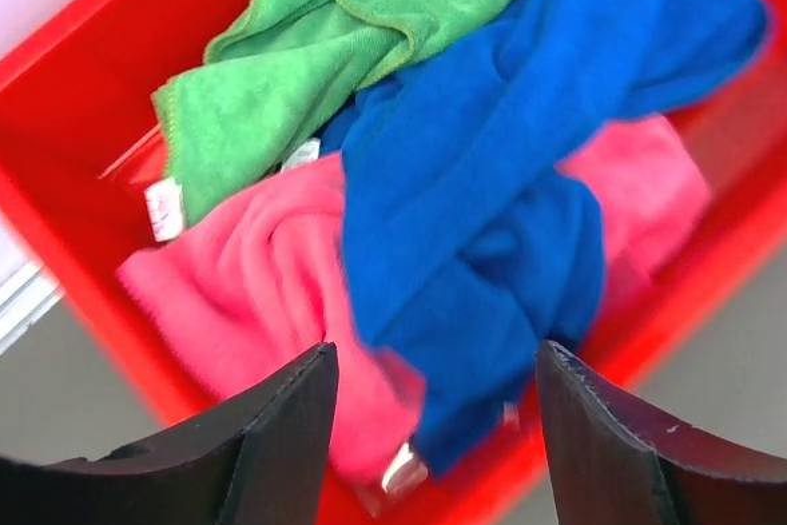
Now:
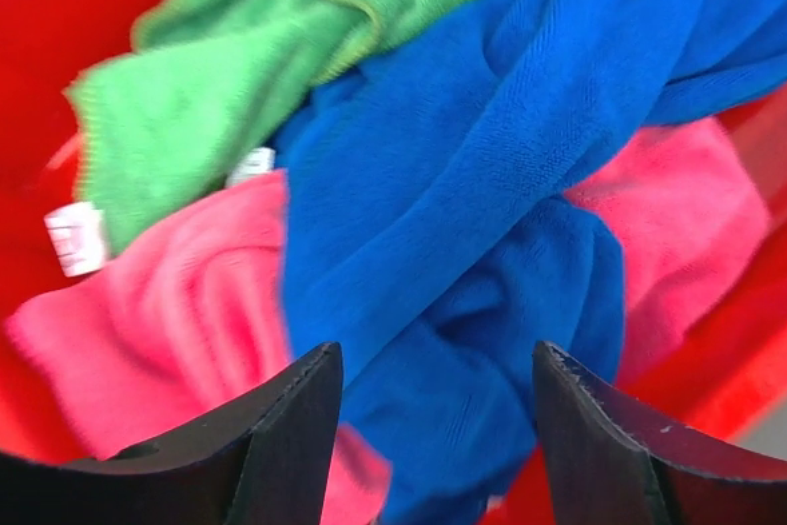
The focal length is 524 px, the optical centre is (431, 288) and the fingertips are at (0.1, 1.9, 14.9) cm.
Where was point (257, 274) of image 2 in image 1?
[320, 232]
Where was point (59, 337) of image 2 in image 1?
[157, 285]
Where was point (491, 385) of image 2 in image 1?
[508, 310]
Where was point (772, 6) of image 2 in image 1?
[704, 32]
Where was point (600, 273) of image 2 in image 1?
[586, 227]
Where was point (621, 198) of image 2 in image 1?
[600, 173]
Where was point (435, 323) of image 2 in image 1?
[466, 260]
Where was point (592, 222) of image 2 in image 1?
[580, 188]
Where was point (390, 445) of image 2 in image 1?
[426, 361]
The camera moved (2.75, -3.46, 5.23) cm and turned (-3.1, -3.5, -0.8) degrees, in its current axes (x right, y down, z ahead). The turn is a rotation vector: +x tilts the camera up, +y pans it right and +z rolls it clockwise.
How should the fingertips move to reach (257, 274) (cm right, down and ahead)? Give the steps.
Same point in image 1: (320, 232)
Lens distortion: small
Without the rotation = (320, 232) rotated by (3.1, 3.5, 0.8) degrees = (353, 203)
Parallax in x = 353 − 257 = 96 px
Pixels from centre = 353 − 431 = -78 px
Depth = (focal length × move right − pixels from centre × move ahead) / parallax = (524 × 2.75 − (-78) × 5.23) / 96 = (1441 − (-407.94)) / 96 = 1848.94 / 96 = 19.3 cm
Right of the camera = (x − centre x) × depth / focal length = (257 − 431) × 19.3 / 524 = -6.4 cm
Down from the camera = (y − centre y) × depth / focal length = (274 − 288) × 19.3 / 524 = -0.5 cm
Offset = (right, down, depth) − fingertips = (-6.4, -0.5, 19.3) − (0.1, 1.9, 14.9) = (-6.5, -2.4, 4.4) cm
Between the fingers? no
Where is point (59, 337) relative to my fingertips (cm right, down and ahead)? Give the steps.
Same point in image 1: (157, 285)
Lens distortion: small
Without the rotation = (157, 285) rotated by (3.1, 3.5, 0.8) degrees = (196, 254)
Parallax in x = 196 − 59 = 137 px
Pixels from centre = 196 − 431 = -235 px
Depth = (focal length × move right − pixels from centre × move ahead) / parallax = (524 × 2.75 − (-235) × 5.23) / 137 = (1441 − (-1229.05)) / 137 = 2670.05 / 137 = 19.5 cm
Right of the camera ≈ -14.1 cm
Down from the camera ≈ 1.9 cm
Offset = (right, down, depth) − fingertips = (-14.1, 1.9, 19.5) − (0.1, 1.9, 14.9) = (-14.2, 0.0, 4.6) cm
Between the fingers? no
